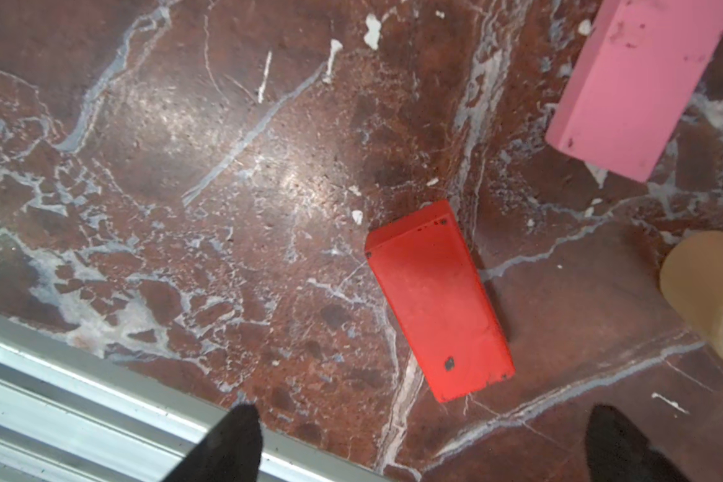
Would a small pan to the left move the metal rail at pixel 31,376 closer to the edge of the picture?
No
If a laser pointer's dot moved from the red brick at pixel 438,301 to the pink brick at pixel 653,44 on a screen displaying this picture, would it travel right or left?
Right
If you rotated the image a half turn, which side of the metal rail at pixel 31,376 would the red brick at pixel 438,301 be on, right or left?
Left
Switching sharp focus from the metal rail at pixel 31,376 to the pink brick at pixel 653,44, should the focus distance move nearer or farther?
Nearer
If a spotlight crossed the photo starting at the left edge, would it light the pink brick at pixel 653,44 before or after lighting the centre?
After
